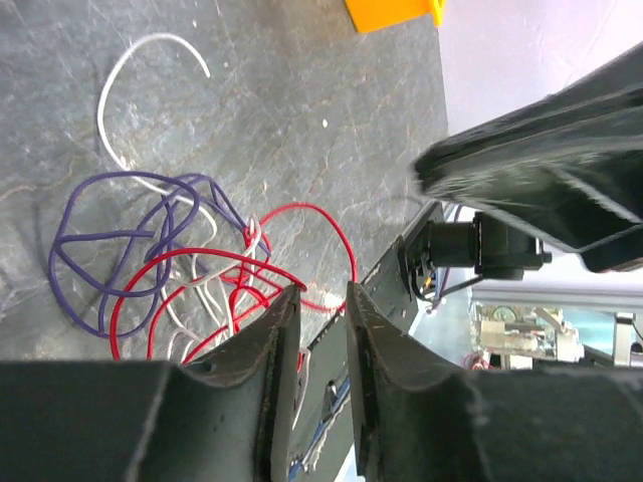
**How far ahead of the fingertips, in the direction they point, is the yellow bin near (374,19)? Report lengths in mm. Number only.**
306

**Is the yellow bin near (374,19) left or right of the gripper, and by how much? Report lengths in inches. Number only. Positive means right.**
+1.8

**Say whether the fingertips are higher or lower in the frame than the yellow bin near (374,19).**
lower

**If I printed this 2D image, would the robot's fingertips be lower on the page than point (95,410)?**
no

